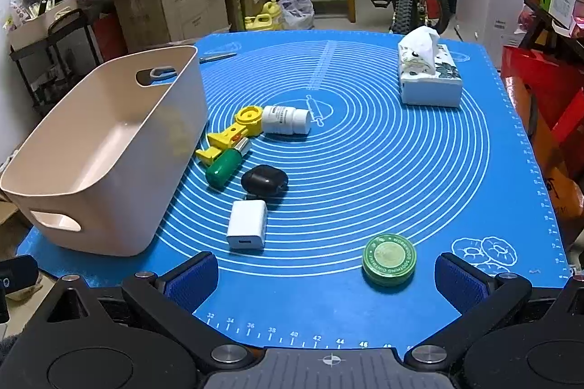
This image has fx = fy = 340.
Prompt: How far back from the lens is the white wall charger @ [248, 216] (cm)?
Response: 33.9 cm

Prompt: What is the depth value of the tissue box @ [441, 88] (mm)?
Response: 477 mm

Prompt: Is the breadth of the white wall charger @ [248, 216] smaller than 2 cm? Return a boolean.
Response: false

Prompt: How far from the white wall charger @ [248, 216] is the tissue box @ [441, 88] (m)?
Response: 0.331 m

